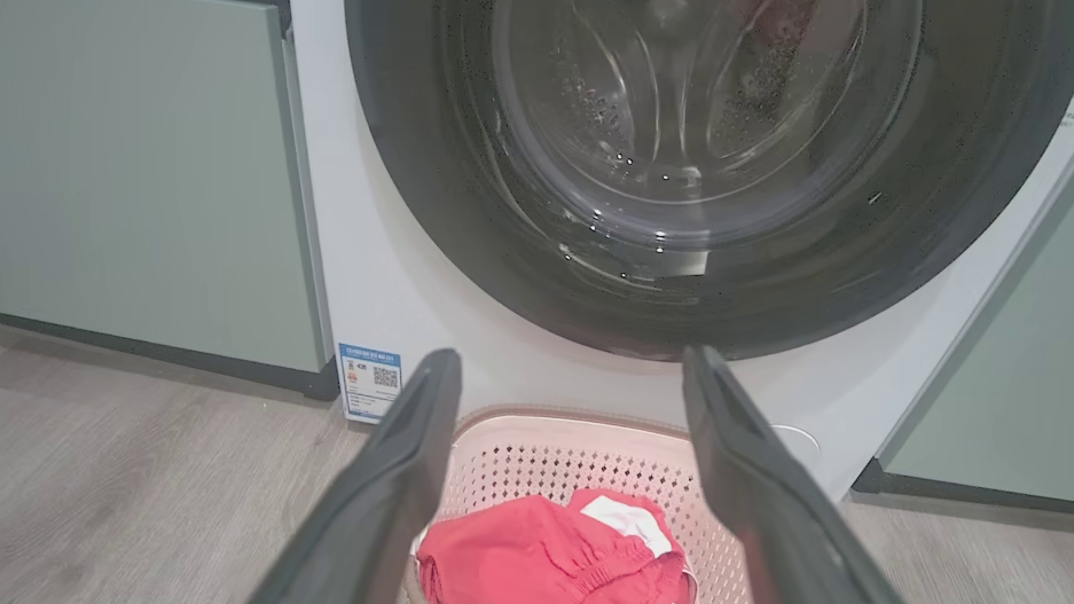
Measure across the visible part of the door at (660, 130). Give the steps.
Actual span ≈ 48.8 cm
Edges: (369, 130), (1055, 130)
Apparent span = 1055 - 369 = 686 px
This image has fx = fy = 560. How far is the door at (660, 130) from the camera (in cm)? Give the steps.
Distance = focal length * actual span / apparent span = 560 * 48.8 / 686 = 39.8 cm
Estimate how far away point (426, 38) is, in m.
0.390
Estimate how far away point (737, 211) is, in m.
0.492
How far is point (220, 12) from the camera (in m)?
0.429
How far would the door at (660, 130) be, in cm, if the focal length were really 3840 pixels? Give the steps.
Distance = focal length * actual span / apparent span = 3840 * 48.8 / 686 = 273.2 cm
